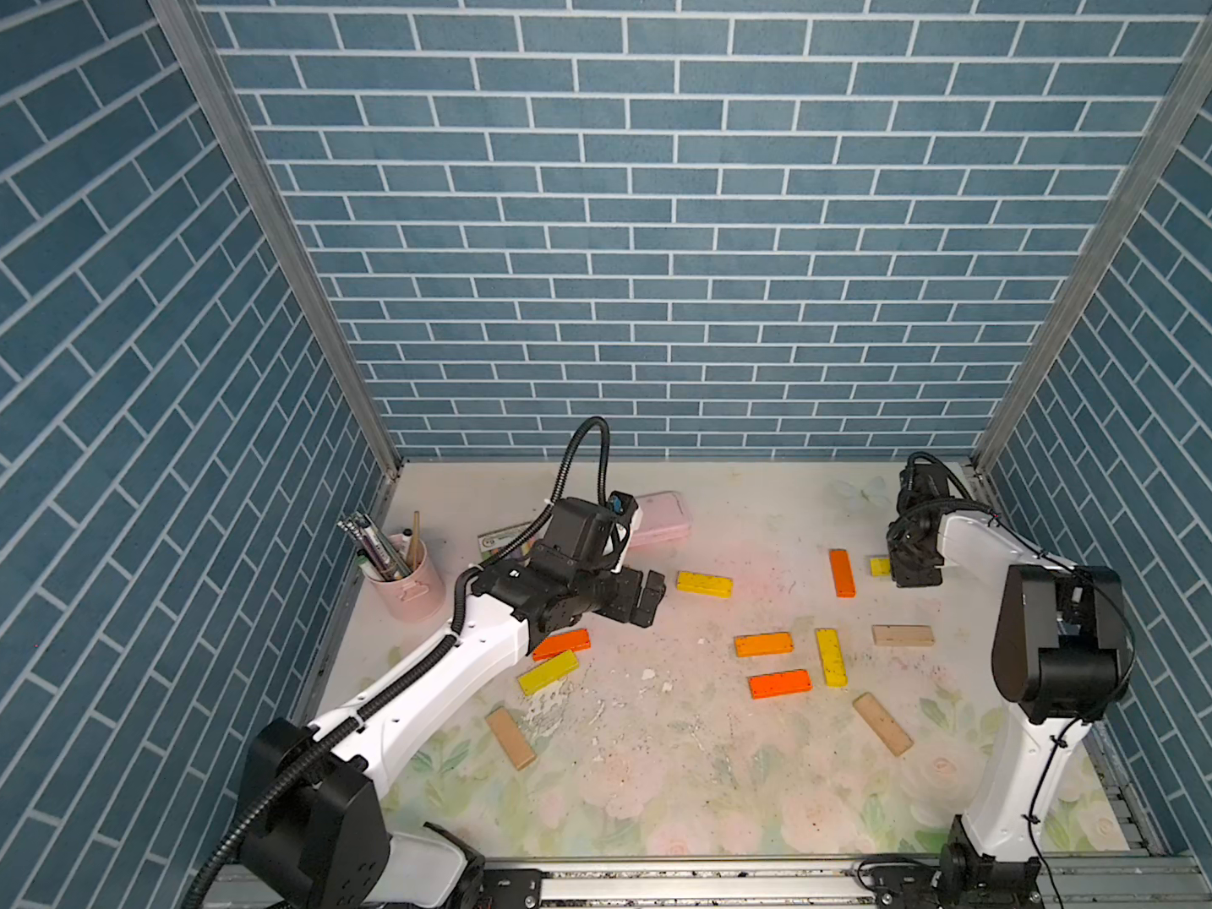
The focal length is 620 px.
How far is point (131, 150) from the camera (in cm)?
66.2
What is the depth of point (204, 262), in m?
0.77
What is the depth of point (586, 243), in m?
0.93
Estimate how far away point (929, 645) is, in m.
0.98
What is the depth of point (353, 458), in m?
1.14
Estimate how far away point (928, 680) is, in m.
0.95
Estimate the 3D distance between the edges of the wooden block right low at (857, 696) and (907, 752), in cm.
9.8
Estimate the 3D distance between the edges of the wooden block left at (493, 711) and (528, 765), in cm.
9.4
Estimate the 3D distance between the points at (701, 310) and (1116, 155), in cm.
60.1
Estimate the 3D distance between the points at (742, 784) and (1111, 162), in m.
0.99
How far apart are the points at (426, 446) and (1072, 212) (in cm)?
116.7
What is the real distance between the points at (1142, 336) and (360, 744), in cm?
107.0
